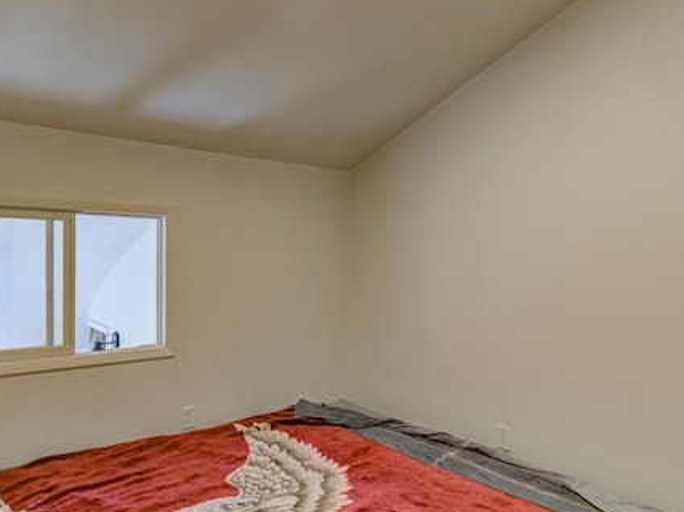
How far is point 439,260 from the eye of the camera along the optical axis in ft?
9.97

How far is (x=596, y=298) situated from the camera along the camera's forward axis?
2333mm

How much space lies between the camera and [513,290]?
2655mm

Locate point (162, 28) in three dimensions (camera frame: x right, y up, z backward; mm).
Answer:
(-744, 938, -1946)

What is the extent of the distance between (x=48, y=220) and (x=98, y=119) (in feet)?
1.95

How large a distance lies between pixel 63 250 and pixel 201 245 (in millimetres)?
799

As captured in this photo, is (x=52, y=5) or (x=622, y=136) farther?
(x=622, y=136)

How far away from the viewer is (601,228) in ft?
7.63

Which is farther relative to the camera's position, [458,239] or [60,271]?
[458,239]

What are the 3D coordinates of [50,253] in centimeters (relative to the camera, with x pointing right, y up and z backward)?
(-157, 1, -243)

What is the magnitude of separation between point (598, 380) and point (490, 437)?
2.28 feet

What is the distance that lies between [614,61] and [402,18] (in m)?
0.96

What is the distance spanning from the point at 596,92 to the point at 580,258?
0.77m

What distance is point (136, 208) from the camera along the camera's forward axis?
2684 mm

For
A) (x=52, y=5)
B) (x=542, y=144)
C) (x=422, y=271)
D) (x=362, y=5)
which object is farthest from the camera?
(x=422, y=271)

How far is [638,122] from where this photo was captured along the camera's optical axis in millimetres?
2228

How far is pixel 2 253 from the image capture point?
2.33 metres

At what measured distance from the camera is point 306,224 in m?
3.52

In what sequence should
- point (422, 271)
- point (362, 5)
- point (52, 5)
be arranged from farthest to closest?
point (422, 271)
point (362, 5)
point (52, 5)

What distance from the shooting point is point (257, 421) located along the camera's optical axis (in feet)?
9.33

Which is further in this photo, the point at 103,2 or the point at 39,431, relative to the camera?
the point at 39,431

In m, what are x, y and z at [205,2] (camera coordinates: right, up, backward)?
(-0.54, 1.00, -1.88)

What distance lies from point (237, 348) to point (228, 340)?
91 mm
